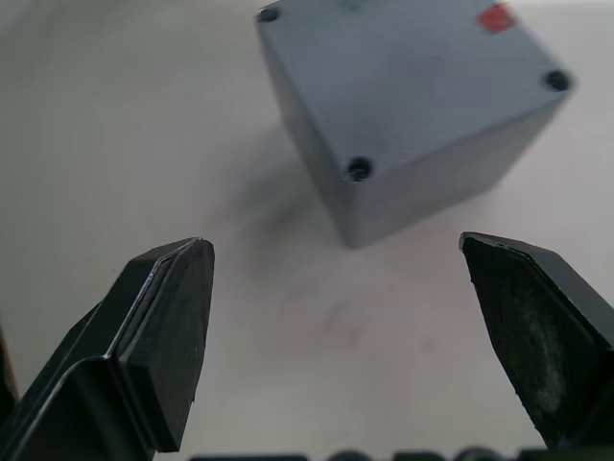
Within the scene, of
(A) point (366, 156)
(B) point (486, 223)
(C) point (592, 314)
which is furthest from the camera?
(B) point (486, 223)

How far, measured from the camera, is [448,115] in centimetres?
10.5

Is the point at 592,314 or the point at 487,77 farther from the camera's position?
the point at 487,77

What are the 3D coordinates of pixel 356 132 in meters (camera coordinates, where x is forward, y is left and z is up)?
(0.105, -0.013, 0.026)

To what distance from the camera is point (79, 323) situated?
0.202 feet

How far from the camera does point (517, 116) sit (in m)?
0.103

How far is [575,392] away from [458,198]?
0.304ft

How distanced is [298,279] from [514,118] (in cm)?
8.8

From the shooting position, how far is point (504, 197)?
14.9 cm

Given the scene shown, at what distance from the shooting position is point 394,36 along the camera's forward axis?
11.5 centimetres

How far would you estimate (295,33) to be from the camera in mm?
120

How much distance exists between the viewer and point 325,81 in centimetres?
11.2

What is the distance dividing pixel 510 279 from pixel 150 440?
76 mm

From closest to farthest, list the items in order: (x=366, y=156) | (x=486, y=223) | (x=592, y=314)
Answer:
(x=592, y=314) < (x=366, y=156) < (x=486, y=223)

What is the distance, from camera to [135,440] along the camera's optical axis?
0.210 feet

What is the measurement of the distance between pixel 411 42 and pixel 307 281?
8.8cm

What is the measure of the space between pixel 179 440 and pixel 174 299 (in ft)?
0.086

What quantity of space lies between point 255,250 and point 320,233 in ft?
0.087

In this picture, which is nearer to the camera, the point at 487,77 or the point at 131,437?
the point at 131,437

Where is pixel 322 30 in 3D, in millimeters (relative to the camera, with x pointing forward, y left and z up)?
(119, -4, 62)

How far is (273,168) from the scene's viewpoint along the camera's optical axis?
163 mm

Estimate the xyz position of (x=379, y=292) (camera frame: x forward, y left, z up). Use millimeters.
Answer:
(138, -26, -24)

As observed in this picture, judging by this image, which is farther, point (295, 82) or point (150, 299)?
point (295, 82)
